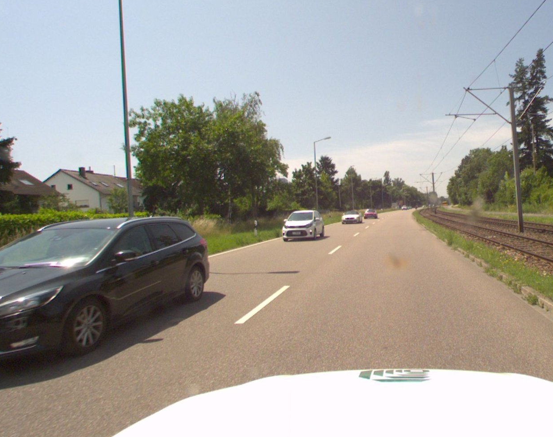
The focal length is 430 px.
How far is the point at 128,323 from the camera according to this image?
6.26 meters

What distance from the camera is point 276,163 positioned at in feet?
147

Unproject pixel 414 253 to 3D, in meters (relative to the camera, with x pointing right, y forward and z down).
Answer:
(4.38, 13.15, 1.10)

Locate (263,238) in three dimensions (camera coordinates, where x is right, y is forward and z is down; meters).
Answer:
(-0.45, 23.37, 1.02)

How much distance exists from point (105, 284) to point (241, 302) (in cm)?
206

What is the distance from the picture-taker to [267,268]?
11.4m

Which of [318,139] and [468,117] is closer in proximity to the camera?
[468,117]

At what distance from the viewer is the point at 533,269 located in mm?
7834

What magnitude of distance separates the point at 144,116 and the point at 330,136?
16.4 metres

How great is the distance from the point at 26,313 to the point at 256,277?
189 inches

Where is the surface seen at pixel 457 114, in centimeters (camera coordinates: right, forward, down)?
(879, 1958, -501)

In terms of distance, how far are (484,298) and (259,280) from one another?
4765mm

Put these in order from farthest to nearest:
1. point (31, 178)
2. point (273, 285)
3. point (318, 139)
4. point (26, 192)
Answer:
point (31, 178) → point (26, 192) → point (318, 139) → point (273, 285)

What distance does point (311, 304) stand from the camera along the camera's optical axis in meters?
6.83

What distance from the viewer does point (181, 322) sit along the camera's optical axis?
6.41m

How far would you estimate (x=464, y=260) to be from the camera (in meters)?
10.8

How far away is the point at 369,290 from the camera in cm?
764

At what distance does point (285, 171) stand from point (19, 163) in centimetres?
2423

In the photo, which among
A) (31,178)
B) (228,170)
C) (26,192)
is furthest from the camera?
(31,178)

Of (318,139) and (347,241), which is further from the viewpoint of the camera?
(318,139)

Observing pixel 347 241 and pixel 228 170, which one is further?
pixel 228 170

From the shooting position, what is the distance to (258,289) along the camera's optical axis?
333 inches

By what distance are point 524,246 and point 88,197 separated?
71.4m
